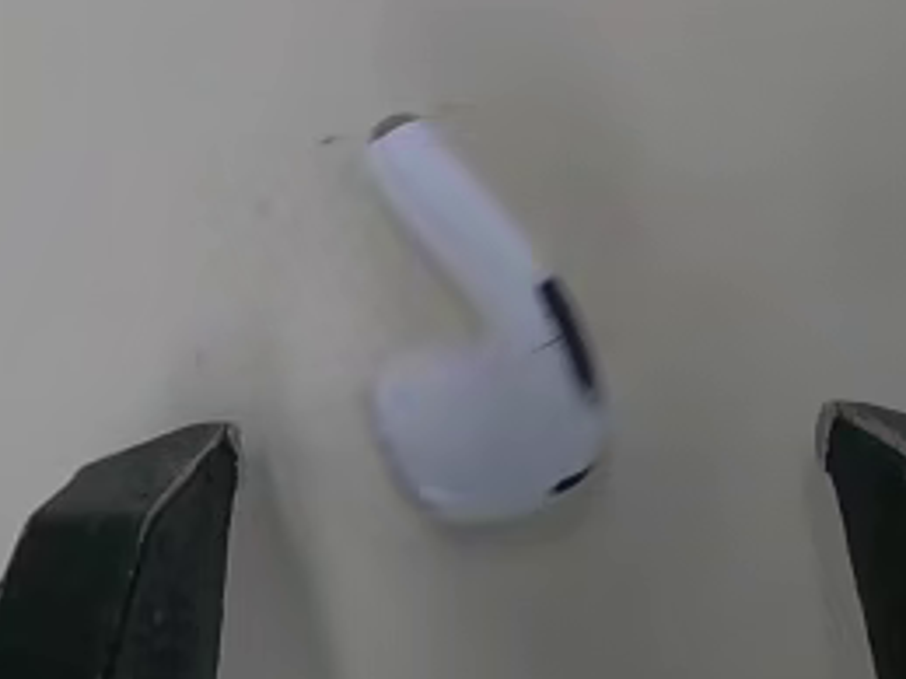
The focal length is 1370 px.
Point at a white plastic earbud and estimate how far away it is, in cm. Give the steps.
Position in the image: (494, 425)
Edges: (483, 191), (492, 520)
Size in the image = sqrt((492 - 483)^2 + (520 - 191)^2) = 329 px
Actual size: about 2.5 cm
Distance = focal length * actual size / size in the image = 1370 * 2.5 / 329 = 10.4 cm
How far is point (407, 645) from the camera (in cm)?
10.6
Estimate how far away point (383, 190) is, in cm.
10.4
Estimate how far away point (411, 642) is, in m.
0.106
